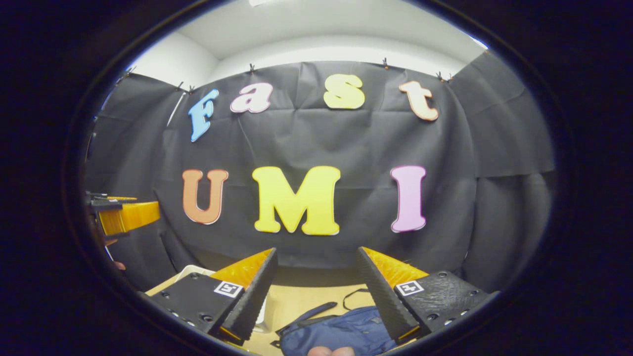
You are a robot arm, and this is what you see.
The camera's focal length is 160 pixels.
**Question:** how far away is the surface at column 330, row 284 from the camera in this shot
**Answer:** 0.636 m

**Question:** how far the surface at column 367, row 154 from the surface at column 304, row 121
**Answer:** 0.310 m

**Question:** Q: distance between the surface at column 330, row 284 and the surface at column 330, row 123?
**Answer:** 0.808 m

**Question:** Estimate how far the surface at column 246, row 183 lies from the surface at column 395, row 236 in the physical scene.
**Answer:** 0.678 m

